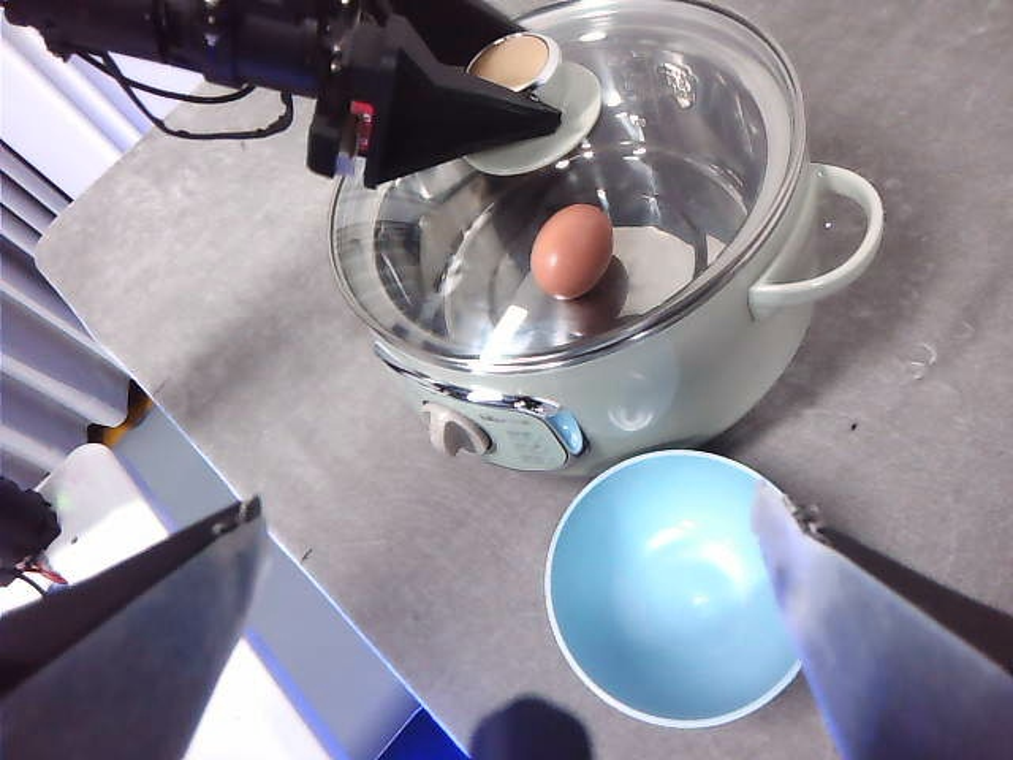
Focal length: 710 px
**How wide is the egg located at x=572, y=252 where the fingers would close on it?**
Somewhere near 46 millimetres.

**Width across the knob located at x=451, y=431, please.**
That'd be about 32 millimetres.

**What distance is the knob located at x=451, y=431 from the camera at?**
Estimated at 356 millimetres.

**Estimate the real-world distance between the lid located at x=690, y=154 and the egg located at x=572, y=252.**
My estimate is 91 millimetres.

